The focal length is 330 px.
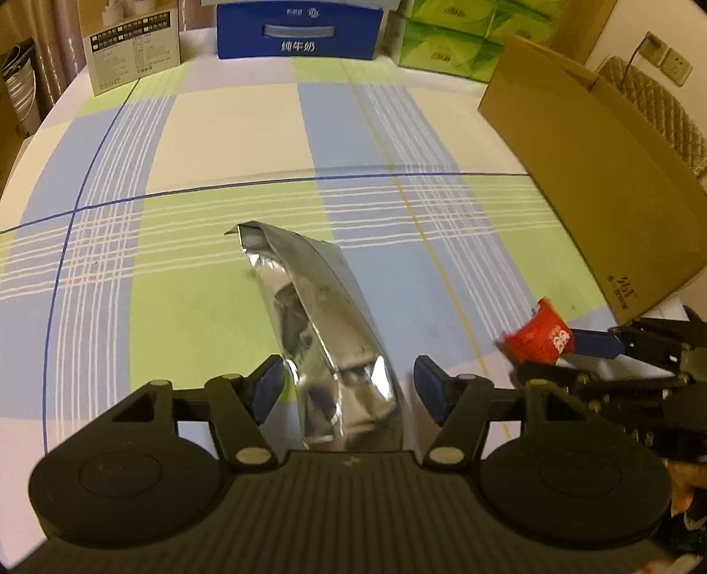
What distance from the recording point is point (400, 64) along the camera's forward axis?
41.9cm

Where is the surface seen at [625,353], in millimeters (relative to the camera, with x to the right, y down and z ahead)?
(184, 48, 161)

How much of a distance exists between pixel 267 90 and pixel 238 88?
0.036 meters

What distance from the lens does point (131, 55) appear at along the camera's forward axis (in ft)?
0.917

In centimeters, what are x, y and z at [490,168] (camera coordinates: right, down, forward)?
(15.3, -12.5, 32.4)

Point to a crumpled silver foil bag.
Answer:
(318, 326)

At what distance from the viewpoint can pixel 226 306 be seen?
195 mm

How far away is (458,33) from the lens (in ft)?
1.230

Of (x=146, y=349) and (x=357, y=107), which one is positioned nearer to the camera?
(x=146, y=349)

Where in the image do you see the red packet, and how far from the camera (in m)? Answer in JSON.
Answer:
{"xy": [541, 337], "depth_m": 0.187}

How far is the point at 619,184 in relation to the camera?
0.217 meters

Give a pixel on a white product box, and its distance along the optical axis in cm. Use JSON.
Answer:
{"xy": [132, 48], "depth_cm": 27.1}

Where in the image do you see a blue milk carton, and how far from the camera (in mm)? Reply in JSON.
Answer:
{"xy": [300, 31], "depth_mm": 354}

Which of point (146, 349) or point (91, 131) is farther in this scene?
point (91, 131)

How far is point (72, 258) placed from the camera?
0.186 meters

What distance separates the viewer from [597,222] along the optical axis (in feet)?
0.830

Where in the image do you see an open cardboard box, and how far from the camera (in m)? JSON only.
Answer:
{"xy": [596, 168], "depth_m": 0.239}

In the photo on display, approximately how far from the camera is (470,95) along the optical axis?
42.0 centimetres

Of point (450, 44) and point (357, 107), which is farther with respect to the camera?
point (450, 44)

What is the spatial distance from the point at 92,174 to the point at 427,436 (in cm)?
34.9

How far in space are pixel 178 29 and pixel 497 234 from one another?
0.463 metres

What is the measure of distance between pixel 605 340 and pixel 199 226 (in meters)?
0.300
